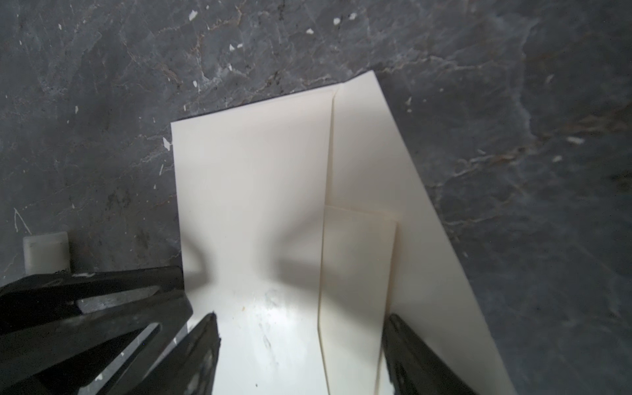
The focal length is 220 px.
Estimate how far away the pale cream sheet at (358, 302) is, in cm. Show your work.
True size ~ 3.1 cm
Edge pixels: (320, 299), (385, 305)
Apparent size = sqrt((385 - 320)**2 + (305 - 299)**2) = 65 px
Distance from the camera = focal length * true size / apparent size = 220 * 3.1 / 65 = 10.5 cm
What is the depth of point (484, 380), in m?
0.090
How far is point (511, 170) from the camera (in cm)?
8.4
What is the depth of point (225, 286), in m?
0.136
